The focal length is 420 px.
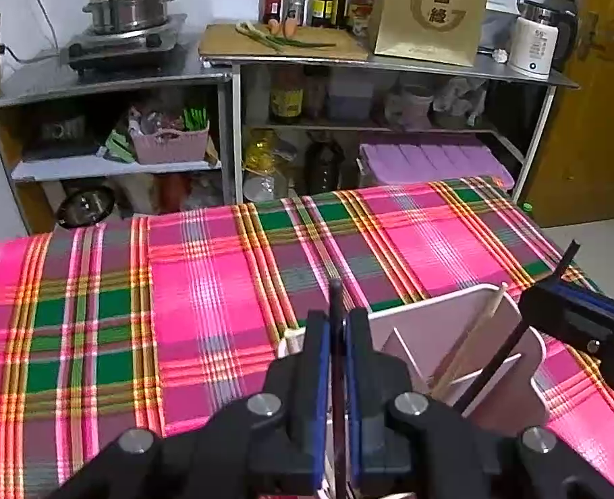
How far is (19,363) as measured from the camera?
0.32m

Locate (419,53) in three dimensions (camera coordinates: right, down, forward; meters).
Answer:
(0.304, -0.534, 1.015)

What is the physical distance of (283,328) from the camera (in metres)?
0.39

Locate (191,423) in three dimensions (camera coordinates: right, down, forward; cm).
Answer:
(-9.4, 14.1, 30.5)

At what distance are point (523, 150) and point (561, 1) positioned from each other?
0.74 m

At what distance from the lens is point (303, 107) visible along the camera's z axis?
4.545 feet

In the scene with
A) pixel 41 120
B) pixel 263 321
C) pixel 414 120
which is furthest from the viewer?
pixel 414 120

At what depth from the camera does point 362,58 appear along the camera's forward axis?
3.224 ft

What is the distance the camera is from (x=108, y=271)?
0.42 meters

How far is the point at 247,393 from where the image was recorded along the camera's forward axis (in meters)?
0.33

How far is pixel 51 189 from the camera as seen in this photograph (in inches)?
48.19

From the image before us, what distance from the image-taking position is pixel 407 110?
141.7 cm

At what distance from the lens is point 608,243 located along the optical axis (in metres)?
1.61

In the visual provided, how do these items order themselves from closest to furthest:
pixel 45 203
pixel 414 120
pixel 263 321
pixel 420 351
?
pixel 420 351 → pixel 263 321 → pixel 45 203 → pixel 414 120

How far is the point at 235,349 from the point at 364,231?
22.1 centimetres

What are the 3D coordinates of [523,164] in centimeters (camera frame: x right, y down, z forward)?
(77.8, -29.8, 132.8)

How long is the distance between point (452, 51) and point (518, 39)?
0.859ft

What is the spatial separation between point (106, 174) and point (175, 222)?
737 mm

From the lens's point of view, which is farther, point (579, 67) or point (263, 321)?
point (579, 67)

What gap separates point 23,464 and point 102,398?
10.0 cm

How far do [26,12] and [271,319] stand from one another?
131.4 cm

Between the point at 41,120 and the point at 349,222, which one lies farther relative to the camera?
the point at 41,120

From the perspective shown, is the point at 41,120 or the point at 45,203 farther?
the point at 45,203
